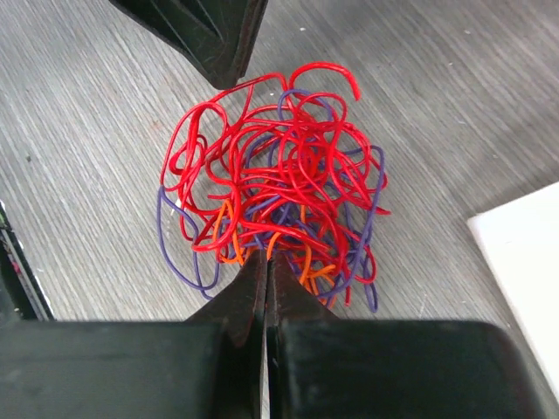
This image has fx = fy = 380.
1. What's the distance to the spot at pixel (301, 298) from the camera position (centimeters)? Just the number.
9.4
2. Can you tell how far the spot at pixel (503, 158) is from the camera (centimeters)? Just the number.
20.4
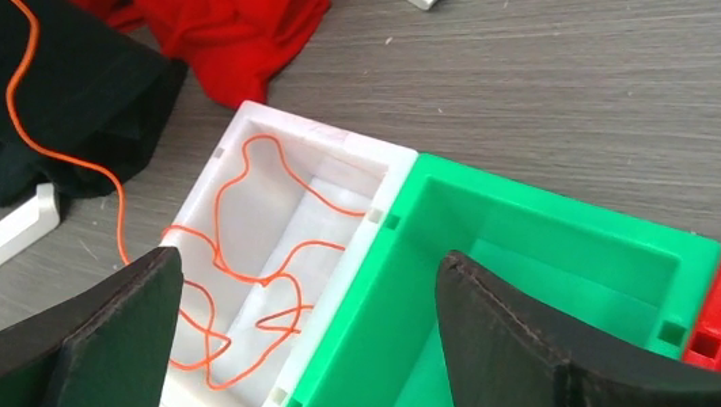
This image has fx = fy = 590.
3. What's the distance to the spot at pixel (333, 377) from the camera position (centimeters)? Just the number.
24.9
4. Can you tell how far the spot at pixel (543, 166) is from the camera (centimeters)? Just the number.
32.4
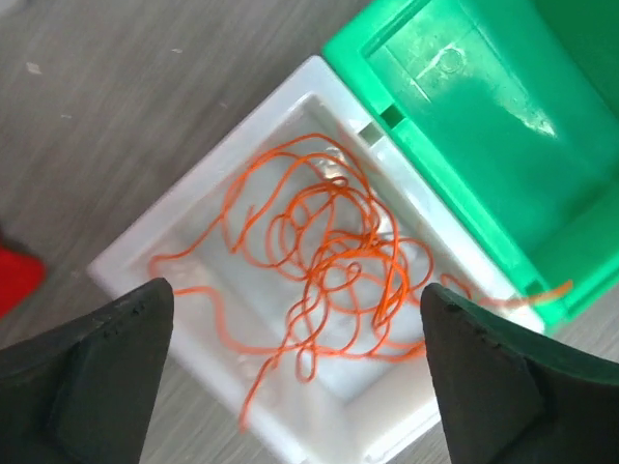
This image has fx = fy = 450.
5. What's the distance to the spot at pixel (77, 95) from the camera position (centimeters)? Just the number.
23.4
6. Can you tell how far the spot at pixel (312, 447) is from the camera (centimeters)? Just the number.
19.4
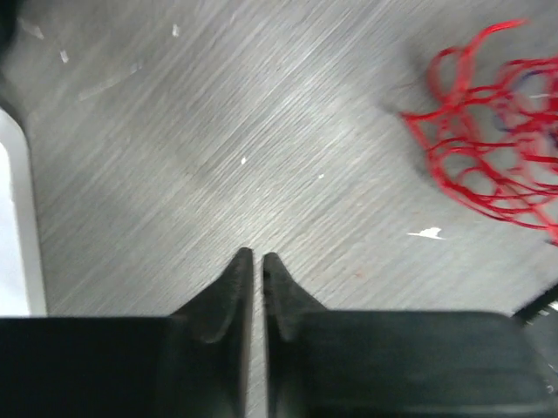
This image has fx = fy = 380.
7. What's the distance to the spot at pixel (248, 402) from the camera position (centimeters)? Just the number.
27.6
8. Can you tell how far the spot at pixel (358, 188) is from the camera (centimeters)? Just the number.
22.5
